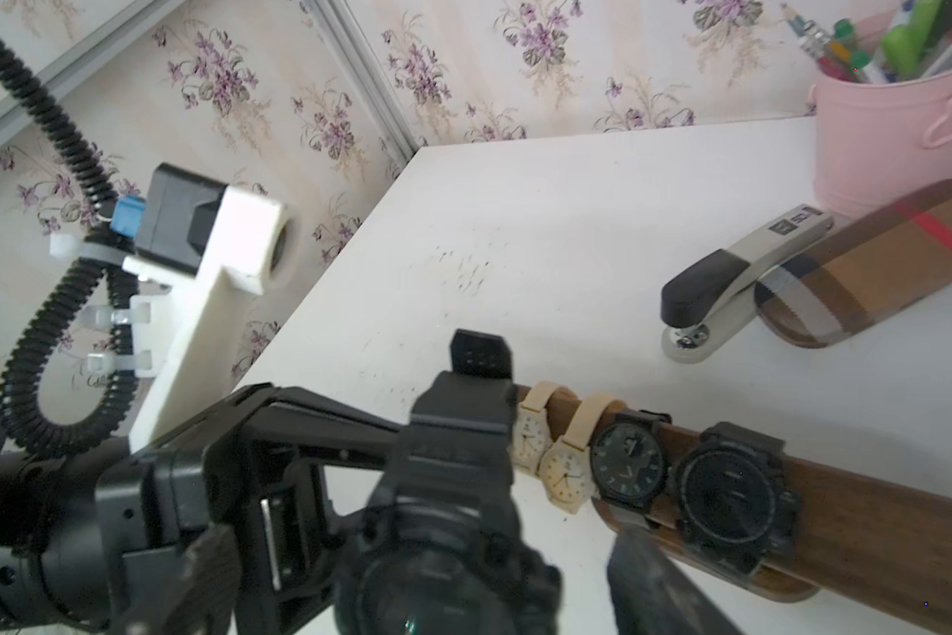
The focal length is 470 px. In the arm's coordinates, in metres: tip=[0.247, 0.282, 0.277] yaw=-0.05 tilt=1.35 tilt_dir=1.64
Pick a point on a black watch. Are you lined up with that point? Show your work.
Black watch: at (429, 602)
Going straight down, the gripper lands at: (433, 565)
Error right in the image ≈ -0.005 m
Error up in the image ≈ -0.004 m
Image right, in the arm's axes = (cos(yaw), sin(yaw)) = (cos(-0.05), sin(-0.05)) = (0.999, -0.050)
Image up, in the arm's axes = (-sin(yaw), cos(yaw)) = (0.050, 0.999)
Move = error right * image right + error up * image up = -0.005 * (0.999, -0.050) + (-0.004) * (0.050, 0.999) = (-0.005, -0.004) m
Target = tip + move = (0.247, 0.282) + (-0.005, -0.004) = (0.242, 0.278) m
Distance to move = sqrt((-0.005)^2 + (-0.004)^2) = 0.006 m
Lined up (within 0.02 m)? 0.006 < 0.02, so yes
